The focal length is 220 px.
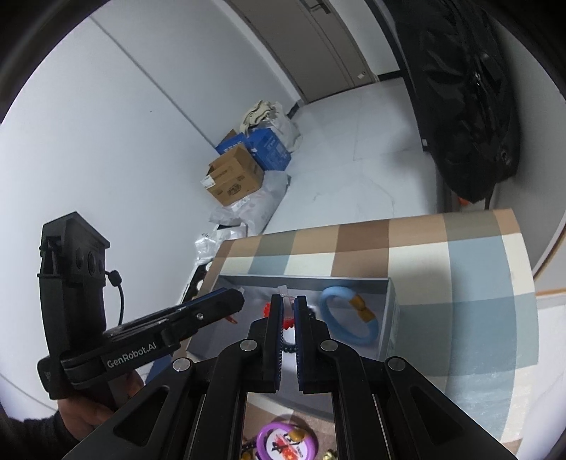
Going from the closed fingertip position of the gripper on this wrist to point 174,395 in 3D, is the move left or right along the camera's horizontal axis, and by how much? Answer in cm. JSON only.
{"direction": "left", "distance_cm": 3.6}

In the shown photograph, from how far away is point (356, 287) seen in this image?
152 mm

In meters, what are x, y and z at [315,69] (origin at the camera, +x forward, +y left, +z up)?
(1.721, -0.270, 1.836)

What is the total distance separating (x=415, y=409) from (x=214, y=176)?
1.151m

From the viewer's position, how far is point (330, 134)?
135.4 cm

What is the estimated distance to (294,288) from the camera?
0.635 ft

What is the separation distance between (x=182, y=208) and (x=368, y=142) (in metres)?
1.083

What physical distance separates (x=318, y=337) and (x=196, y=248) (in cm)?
114.2

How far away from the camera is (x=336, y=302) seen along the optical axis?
0.605 feet

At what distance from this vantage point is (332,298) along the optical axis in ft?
0.587

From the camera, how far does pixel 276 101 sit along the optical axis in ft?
5.922

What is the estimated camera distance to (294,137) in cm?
147.4

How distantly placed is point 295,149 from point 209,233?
2.803 feet

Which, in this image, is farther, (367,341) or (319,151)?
(319,151)

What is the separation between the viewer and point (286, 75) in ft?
5.990

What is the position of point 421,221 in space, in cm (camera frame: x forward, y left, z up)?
(20.2, -14.1, 2.6)

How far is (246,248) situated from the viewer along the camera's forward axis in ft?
1.116

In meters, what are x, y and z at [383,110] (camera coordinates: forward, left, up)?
(1.214, -0.664, 0.946)

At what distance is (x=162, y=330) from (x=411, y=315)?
184mm

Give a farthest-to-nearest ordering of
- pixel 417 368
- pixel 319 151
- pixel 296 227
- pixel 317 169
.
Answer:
pixel 319 151, pixel 317 169, pixel 296 227, pixel 417 368

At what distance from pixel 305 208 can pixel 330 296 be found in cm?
88.1

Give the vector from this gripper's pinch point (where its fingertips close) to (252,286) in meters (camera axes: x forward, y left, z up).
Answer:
(0.100, 0.040, -0.008)

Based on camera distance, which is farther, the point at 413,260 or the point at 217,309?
the point at 413,260

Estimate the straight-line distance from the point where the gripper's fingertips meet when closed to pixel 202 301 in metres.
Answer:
0.065

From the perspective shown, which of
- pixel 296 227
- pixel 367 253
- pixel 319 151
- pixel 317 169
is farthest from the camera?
pixel 319 151

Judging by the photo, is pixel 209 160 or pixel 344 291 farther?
pixel 209 160

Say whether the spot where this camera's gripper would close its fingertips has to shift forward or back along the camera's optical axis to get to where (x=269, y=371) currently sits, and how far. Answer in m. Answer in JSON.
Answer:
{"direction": "back", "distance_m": 0.063}
